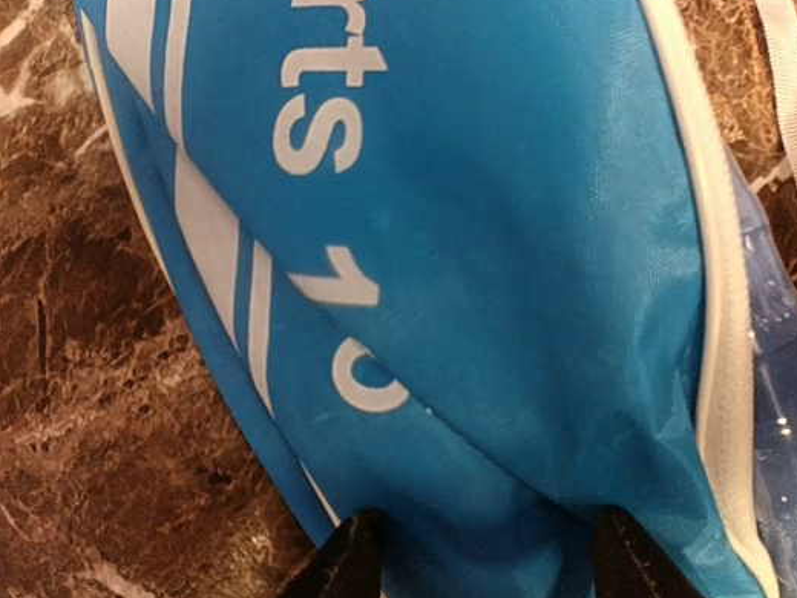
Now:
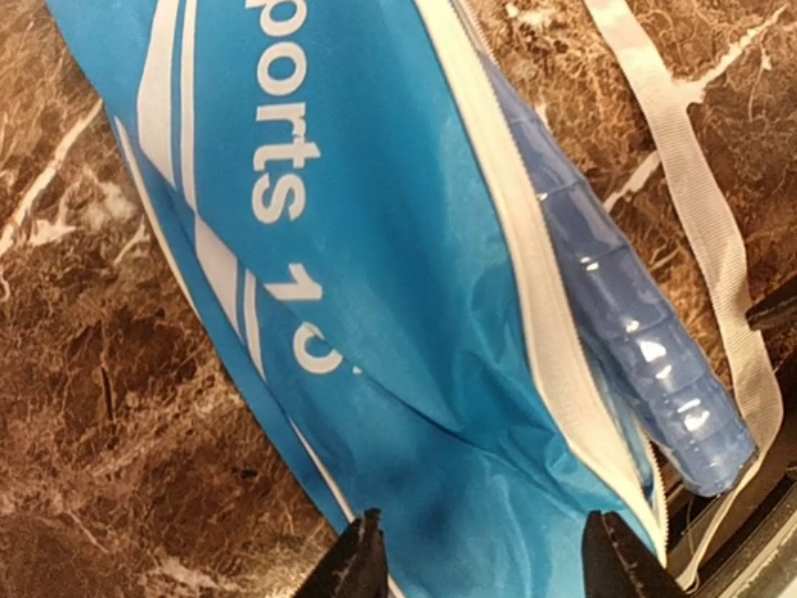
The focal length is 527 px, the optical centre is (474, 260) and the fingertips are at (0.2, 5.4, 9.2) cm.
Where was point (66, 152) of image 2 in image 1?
[44, 0]
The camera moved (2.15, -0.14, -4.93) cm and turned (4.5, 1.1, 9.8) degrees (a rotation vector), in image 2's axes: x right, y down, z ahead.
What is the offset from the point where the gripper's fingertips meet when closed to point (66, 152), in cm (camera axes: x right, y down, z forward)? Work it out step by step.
In image 1: (44, 0)
Lens distortion: too large to triangulate
Estimated depth ~ 14.2 cm
Right of the camera ~ -14.2 cm
Down from the camera ~ -3.8 cm
Offset = (right, down, depth) - fingertips = (-14.2, -3.8, 14.2) - (0.2, 5.4, 9.2) = (-14.4, -9.2, 5.0) cm
Between the fingers? no
